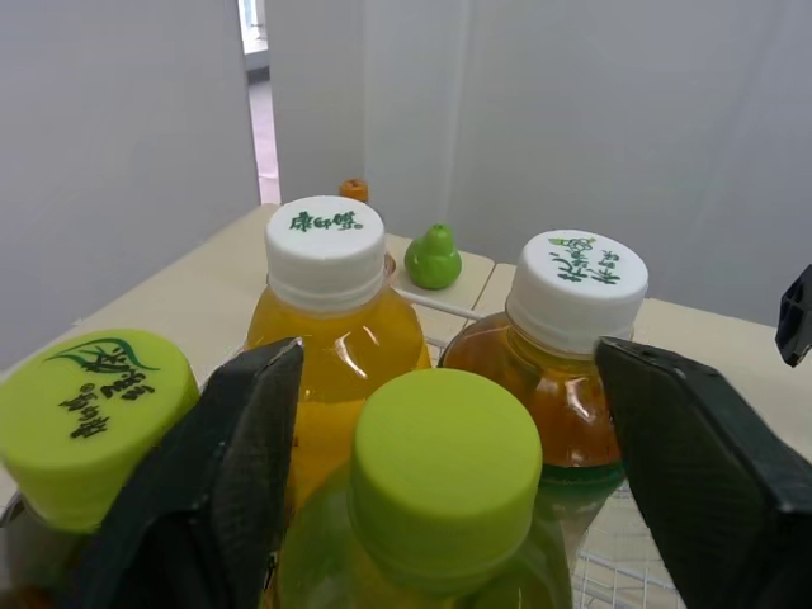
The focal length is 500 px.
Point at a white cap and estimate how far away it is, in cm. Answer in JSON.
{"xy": [579, 282], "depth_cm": 11.6}
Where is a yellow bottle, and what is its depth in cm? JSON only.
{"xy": [327, 297], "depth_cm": 12.9}
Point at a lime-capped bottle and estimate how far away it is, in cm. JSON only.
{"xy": [429, 523], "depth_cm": 6.8}
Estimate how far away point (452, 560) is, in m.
0.071
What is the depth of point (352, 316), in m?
0.136
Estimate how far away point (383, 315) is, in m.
0.144
